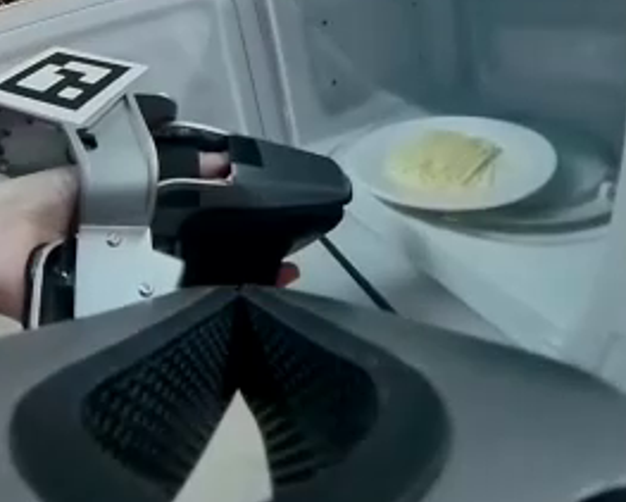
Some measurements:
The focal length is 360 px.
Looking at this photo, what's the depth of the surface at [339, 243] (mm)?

roughly 303mm

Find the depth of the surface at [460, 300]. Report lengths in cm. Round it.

roughly 23cm

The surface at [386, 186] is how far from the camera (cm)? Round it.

roughly 25cm

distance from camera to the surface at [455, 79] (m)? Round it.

roughly 0.38m

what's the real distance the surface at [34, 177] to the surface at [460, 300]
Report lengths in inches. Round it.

roughly 9in

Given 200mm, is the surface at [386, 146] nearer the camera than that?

no

